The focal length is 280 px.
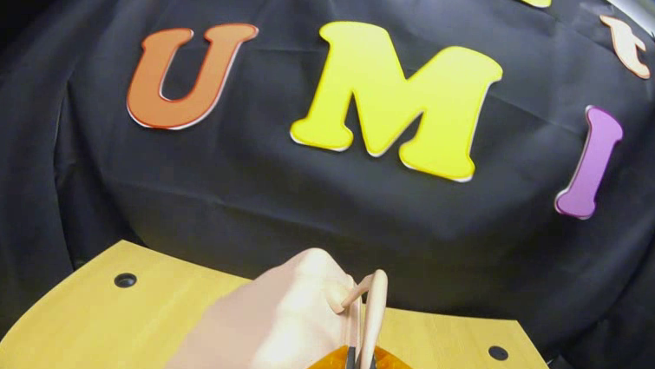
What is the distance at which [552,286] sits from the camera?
47.0cm

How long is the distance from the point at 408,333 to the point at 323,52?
2.090 ft

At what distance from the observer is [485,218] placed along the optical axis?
1.529 feet

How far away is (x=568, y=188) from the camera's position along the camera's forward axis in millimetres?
428

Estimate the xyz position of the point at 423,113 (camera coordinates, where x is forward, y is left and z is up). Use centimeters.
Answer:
(45.2, -16.3, 14.8)

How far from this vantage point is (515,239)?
18.28 inches

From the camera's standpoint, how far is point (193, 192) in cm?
52.7

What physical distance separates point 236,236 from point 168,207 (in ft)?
0.594

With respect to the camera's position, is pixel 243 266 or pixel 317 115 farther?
pixel 243 266

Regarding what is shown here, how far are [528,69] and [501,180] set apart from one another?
28.4 cm

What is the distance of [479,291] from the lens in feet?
1.638

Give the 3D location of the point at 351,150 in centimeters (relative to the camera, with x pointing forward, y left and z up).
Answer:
(47.9, -4.1, 6.8)

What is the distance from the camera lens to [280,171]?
500 millimetres

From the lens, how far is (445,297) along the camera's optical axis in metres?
0.512

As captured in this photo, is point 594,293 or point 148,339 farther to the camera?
point 594,293

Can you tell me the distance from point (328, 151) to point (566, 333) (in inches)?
36.10
